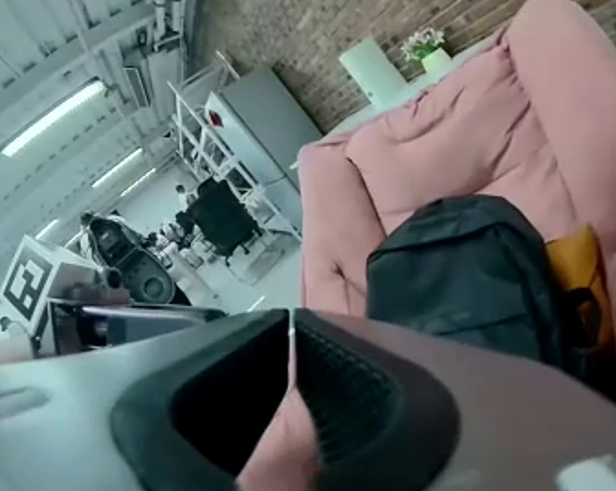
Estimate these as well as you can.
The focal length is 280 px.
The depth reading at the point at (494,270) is 28.3 centimetres.
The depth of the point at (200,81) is 231.5 centimetres.
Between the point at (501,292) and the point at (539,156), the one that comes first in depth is the point at (501,292).
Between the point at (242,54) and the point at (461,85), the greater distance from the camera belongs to the point at (242,54).
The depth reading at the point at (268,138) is 197.5 centimetres.
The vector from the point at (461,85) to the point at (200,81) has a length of 271.1 centimetres.
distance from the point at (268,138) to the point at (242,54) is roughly 103.4 centimetres
